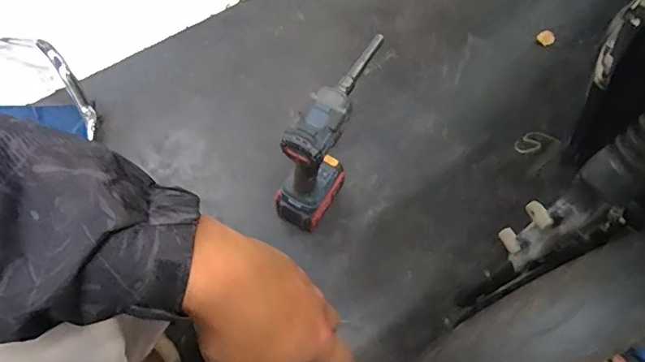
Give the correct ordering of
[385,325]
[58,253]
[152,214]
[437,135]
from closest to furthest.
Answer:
[58,253] → [152,214] → [385,325] → [437,135]

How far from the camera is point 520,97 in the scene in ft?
3.335

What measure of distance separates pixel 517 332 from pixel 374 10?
84.0cm

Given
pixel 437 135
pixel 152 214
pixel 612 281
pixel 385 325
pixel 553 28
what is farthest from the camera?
pixel 553 28

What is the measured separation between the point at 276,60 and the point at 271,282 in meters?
0.770

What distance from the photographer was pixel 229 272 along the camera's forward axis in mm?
268

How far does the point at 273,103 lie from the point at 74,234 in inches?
29.76

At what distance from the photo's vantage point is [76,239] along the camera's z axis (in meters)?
0.229

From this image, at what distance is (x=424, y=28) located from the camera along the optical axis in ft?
3.563

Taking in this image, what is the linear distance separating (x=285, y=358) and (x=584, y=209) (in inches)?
13.72

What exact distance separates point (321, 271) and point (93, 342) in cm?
50.5

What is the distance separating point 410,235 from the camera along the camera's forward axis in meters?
0.864

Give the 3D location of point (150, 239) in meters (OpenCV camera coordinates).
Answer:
(-0.088, 0.030, 0.248)

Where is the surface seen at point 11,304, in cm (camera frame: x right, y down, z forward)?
(-14.4, 5.7, 22.4)

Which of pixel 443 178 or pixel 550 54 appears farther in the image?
pixel 550 54

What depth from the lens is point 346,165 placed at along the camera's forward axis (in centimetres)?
91.4

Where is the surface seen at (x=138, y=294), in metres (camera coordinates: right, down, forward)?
(-0.095, 0.058, 0.248)

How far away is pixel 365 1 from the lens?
108.8 cm

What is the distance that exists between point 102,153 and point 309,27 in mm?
844

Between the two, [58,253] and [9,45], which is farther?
[9,45]

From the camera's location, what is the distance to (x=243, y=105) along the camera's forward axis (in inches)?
37.75

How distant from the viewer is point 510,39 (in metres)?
1.084

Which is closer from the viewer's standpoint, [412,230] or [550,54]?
[412,230]
